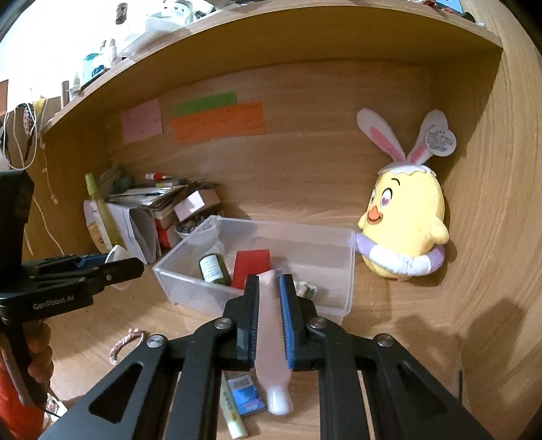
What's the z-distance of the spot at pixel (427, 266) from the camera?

22.2 cm.

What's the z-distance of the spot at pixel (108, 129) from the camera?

45.2 cm.

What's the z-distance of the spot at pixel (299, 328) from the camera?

7.4 cm.

